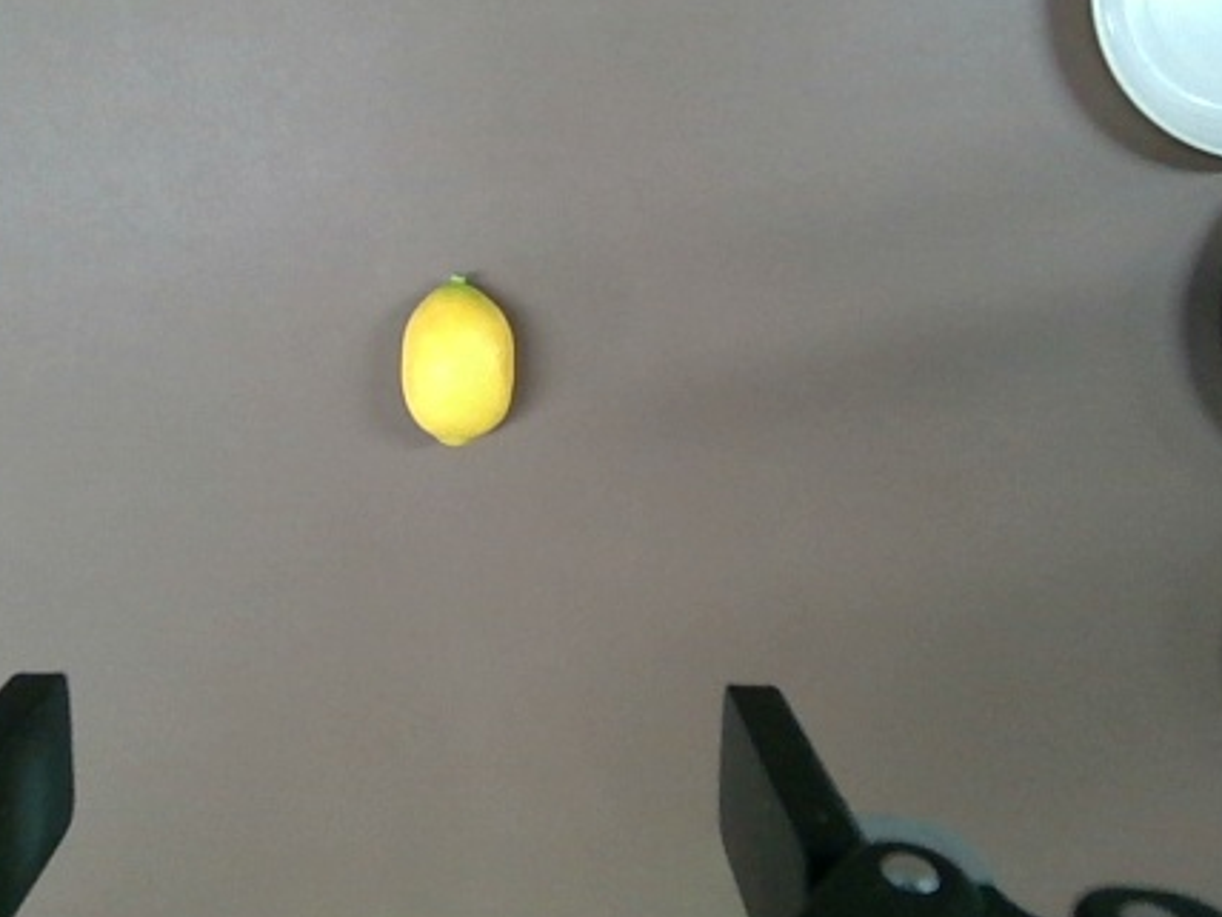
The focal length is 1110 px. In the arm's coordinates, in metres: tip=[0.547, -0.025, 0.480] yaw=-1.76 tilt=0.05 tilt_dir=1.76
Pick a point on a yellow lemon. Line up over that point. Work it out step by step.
Yellow lemon: at (463, 364)
Spot straight below the gripper: (487, 352)
Error right in the image ≈ -0.012 m
Error up in the image ≈ -0.005 m
Image right, in the arm's axes = (cos(yaw), sin(yaw)) = (cos(-1.76), sin(-1.76)) = (-0.188, -0.982)
Image up, in the arm's axes = (-sin(yaw), cos(yaw)) = (0.982, -0.188)
Move = error right * image right + error up * image up = -0.012 * (-0.188, -0.982) + (-0.005) * (0.982, -0.188) = (-0.003, 0.013) m
Goal = tip + move = (0.547, -0.025) + (-0.003, 0.013) = (0.544, -0.012) m
Distance to move = sqrt((-0.003)^2 + 0.013^2) = 0.013 m
Already lined up (within 0.02 m)? 0.013 < 0.02, so yes
